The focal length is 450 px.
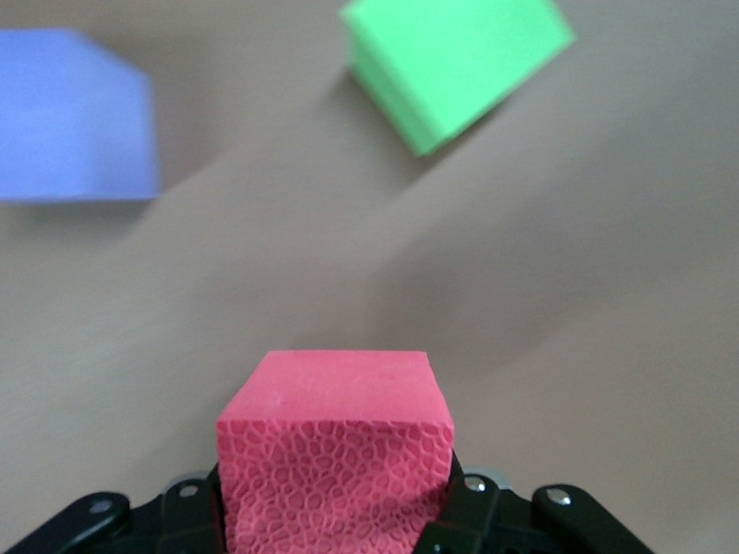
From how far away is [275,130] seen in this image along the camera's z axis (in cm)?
22.3

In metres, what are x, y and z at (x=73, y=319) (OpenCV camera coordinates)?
(-0.158, 0.021, 0.234)

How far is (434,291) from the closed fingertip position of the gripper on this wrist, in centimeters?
10.2

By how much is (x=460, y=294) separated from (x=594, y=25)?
151 mm

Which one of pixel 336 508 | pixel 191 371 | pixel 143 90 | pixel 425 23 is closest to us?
pixel 336 508

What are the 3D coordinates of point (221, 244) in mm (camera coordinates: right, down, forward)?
(-78, -18, 232)

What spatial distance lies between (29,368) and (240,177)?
0.155m

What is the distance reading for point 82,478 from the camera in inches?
9.79

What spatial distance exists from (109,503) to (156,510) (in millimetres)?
11

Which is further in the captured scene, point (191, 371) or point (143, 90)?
point (191, 371)

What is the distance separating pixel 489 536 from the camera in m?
0.094

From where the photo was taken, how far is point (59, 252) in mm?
228

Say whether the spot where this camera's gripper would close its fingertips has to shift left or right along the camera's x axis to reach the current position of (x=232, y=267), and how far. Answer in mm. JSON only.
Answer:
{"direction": "left", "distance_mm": 62}

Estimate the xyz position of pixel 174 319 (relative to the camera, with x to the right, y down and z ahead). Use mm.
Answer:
(-105, 21, 237)

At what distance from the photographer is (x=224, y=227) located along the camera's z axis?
230mm

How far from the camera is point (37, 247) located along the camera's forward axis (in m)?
0.227

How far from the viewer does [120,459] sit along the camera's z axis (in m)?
0.248

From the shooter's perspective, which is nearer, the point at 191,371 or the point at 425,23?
the point at 425,23

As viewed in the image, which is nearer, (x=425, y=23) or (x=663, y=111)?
(x=425, y=23)

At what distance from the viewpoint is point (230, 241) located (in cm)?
23.2

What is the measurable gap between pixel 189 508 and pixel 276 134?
0.570 ft

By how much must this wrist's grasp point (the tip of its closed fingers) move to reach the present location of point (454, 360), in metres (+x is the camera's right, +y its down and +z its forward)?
(0.056, -0.015, 0.082)

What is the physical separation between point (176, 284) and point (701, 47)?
0.972 ft

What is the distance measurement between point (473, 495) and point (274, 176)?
0.175m

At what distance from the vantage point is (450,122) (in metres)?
0.170

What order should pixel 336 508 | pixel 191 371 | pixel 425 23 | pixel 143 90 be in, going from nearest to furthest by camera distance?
1. pixel 336 508
2. pixel 425 23
3. pixel 143 90
4. pixel 191 371

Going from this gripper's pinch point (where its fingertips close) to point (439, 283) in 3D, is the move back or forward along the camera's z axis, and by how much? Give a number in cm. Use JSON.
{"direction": "forward", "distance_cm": 7.5}
